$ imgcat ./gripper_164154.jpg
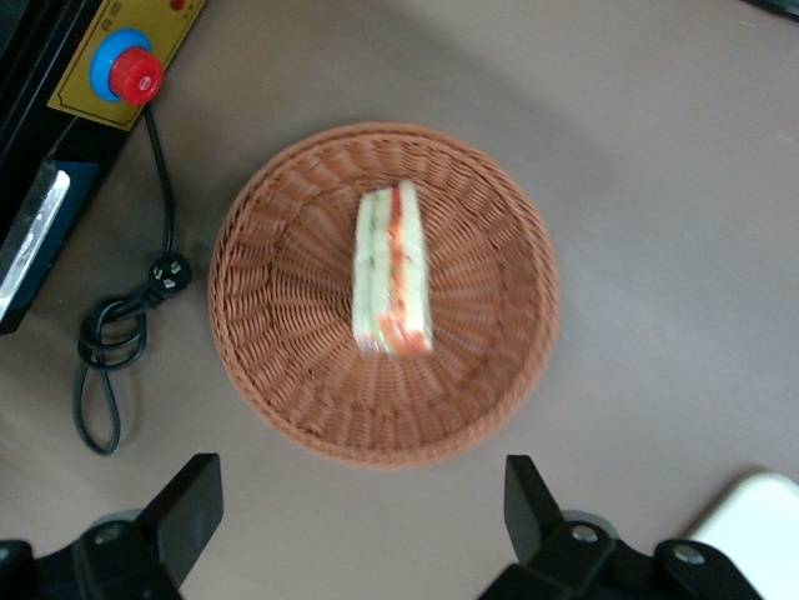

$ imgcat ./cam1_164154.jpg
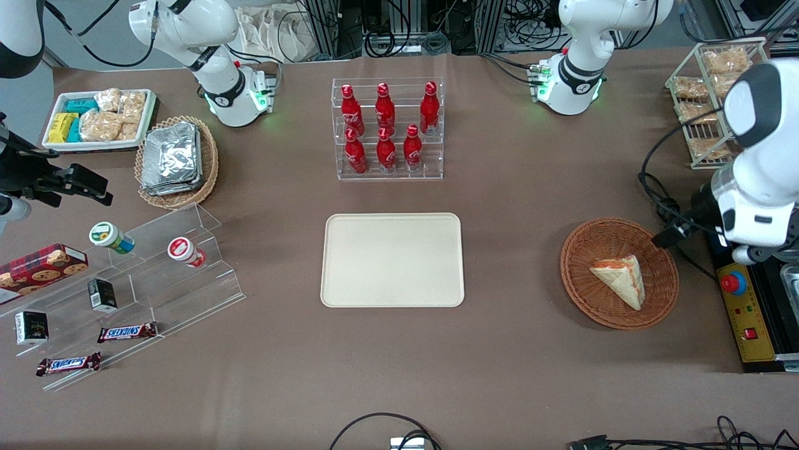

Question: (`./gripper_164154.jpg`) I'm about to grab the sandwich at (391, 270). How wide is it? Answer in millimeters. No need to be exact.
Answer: Looks like 56 millimeters.

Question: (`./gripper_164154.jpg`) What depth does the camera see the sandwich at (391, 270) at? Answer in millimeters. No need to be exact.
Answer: The depth is 351 millimeters.

